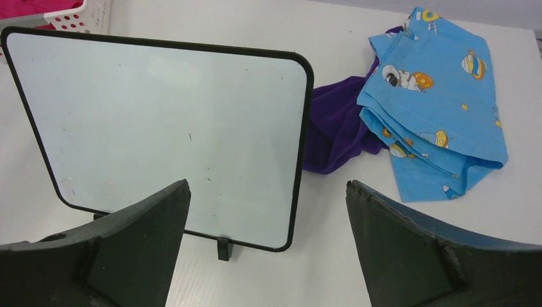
How far is it from point (x=421, y=280) over to the purple cloth at (x=335, y=134)?
[A] 31 cm [B] 66 cm [C] 14 cm [D] 142 cm
A
How far is it from point (x=159, y=156) over to point (x=257, y=41)?
[A] 33 cm [B] 10 cm [C] 18 cm
A
How far is it from point (x=369, y=255) over to point (x=57, y=43)?
[A] 30 cm [B] 16 cm
A
How far is it from point (x=422, y=190) over to point (x=441, y=164)?
[A] 5 cm [B] 31 cm [C] 9 cm [D] 17 cm
A
How far into the scene is point (x=369, y=255), counting from the camera?
[A] 18 cm [B] 12 cm
B
Range to the purple cloth at (x=335, y=134)?
[A] 90 cm [B] 138 cm [C] 58 cm [D] 38 cm
D
Determine whether point (x=422, y=190) or point (x=257, y=41) is closer to the camera.
[A] point (x=422, y=190) [B] point (x=257, y=41)
A
